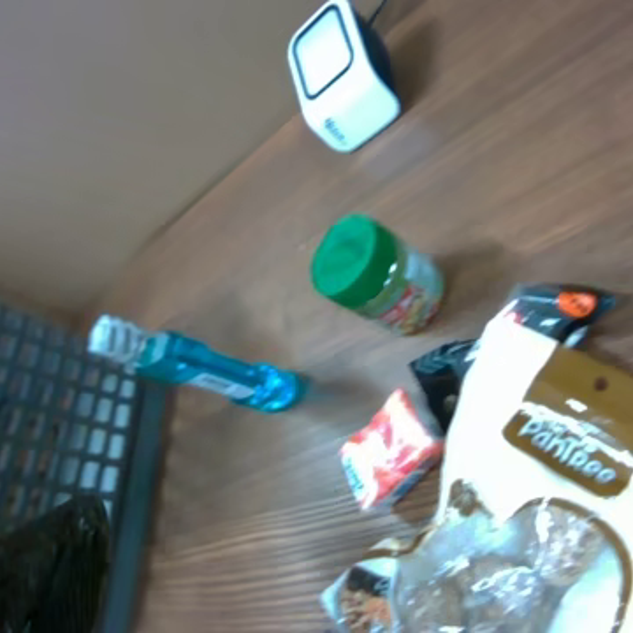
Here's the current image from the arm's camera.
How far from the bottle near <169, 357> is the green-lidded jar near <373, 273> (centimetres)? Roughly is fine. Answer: roughly 17 cm
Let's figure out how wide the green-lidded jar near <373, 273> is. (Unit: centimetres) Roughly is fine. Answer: I'd put it at 6 cm.
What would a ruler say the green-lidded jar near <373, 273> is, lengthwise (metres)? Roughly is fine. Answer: I'd say 0.10 m.
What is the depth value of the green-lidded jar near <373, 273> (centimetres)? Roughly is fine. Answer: Roughly 39 cm from the viewpoint.
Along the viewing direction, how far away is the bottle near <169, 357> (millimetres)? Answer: Roughly 434 mm from the viewpoint.
